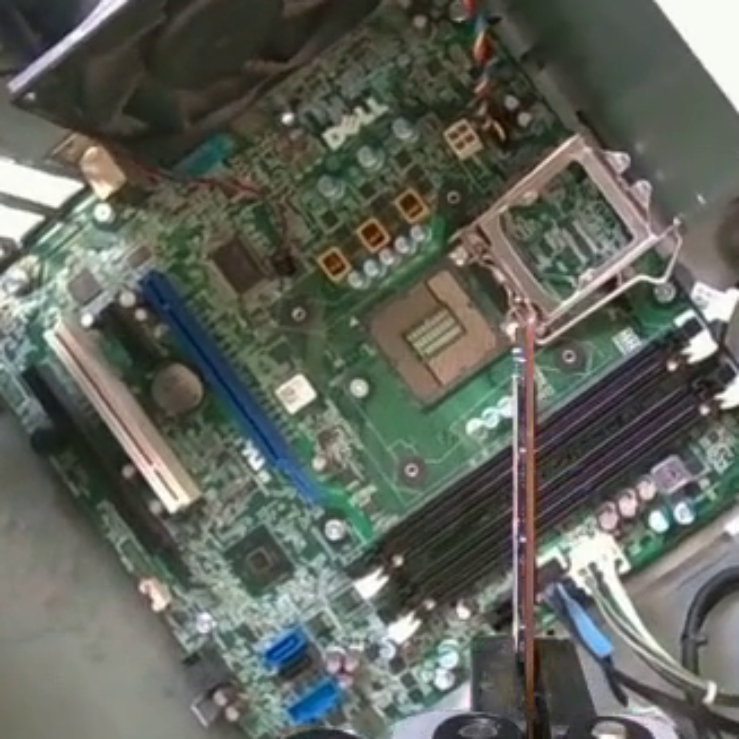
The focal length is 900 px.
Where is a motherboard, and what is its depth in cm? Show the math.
Location: (247, 349)
Opposite edges: (114, 546), (635, 207)
Apparent span = sqrt((635 - 114)^2 + (546 - 207)^2) = 622 px
Physical span: about 24.3 cm
Distance = focal length * physical span / apparent span = 900 * 24.3 / 622 = 35.2 cm
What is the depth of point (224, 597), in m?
0.358
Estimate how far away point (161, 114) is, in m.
0.262
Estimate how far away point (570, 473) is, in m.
0.338
